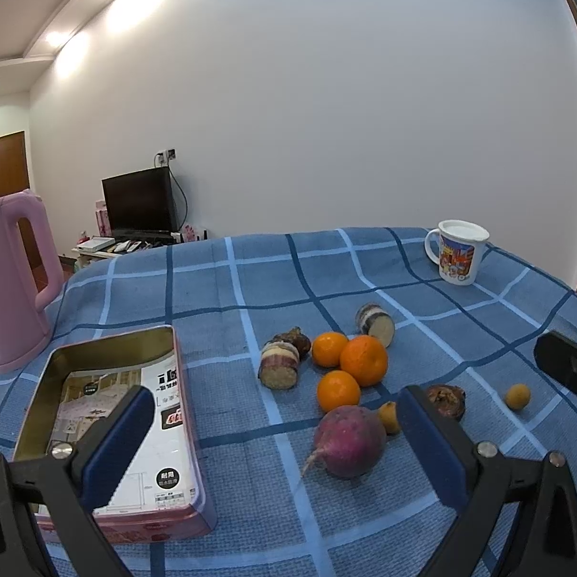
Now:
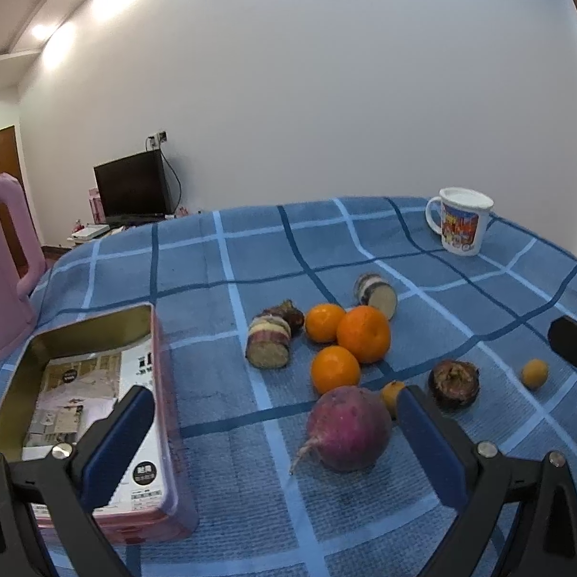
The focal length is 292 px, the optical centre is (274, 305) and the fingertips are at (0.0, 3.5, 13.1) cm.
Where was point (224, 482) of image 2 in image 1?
[240, 486]
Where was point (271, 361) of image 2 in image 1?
[281, 383]
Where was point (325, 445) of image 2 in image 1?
[329, 454]
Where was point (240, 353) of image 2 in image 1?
[252, 374]
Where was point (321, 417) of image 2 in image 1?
[326, 431]
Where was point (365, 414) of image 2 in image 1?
[363, 429]
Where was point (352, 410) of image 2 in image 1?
[353, 425]
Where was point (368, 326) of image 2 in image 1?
[368, 354]
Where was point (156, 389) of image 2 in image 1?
[182, 405]
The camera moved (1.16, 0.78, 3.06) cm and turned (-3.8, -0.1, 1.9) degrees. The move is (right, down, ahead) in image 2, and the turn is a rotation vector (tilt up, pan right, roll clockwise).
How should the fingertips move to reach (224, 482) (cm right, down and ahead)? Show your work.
Same point in image 1: (240, 486)
Lens distortion: too large to triangulate
Depth ≈ 15.8 cm
Right of the camera ≈ -3.1 cm
Down from the camera ≈ 11.2 cm
Offset = (right, down, depth) − fingertips = (-3.1, 11.2, 15.8) − (0.0, 3.5, 13.1) = (-3.1, 7.7, 2.7) cm
Between the fingers? no
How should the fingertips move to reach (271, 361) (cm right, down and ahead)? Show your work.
Same point in image 1: (281, 383)
Lens distortion: small
Corrected for the turn = (281, 383) rotated by (3.8, 0.1, -1.9) degrees = (284, 362)
Disparity in x = 284 − 271 = 13 px
Pixels from centre = 284 − 274 = 10 px
Depth = (focal length × move right − pixels from centre × move ahead) ÷ disparity = (292 × 1.16 − 10 × 3.06) ÷ 13 = (338.72 − 30.6) ÷ 13 = 308.12 ÷ 13 = 23.7 cm
Right of the camera = (x − centre x) × depth ÷ focal length = (271 − 274) × 23.7 ÷ 292 = -0.2 cm
Down from the camera = (y − centre y) × depth ÷ focal length = (361 − 305) × 23.7 ÷ 292 = 4.5 cm
Offset = (right, down, depth) − fingertips = (-0.2, 4.5, 23.7) − (0.0, 3.5, 13.1) = (-0.2, 1.0, 10.6) cm
Between the fingers? no
